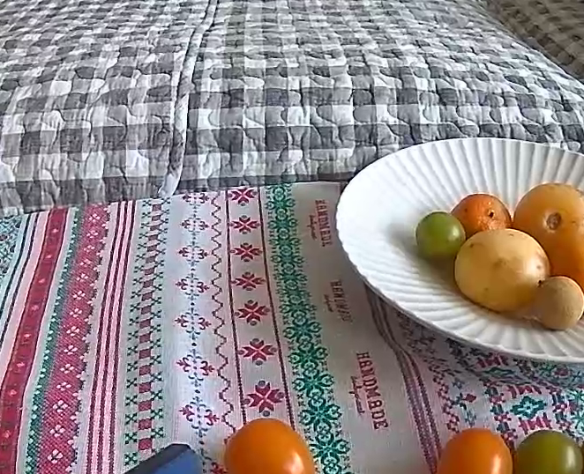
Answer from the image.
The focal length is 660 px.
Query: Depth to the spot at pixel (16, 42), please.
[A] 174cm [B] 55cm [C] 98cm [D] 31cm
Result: B
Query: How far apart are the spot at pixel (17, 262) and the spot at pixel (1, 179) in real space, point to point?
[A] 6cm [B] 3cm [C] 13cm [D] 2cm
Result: A
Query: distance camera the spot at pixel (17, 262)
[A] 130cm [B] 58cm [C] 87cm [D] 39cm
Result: D
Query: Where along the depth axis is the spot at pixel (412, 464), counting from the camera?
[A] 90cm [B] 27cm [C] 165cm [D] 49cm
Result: B
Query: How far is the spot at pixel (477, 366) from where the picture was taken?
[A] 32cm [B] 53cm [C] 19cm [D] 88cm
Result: A
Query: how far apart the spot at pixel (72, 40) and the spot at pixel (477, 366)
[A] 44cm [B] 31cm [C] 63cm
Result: A
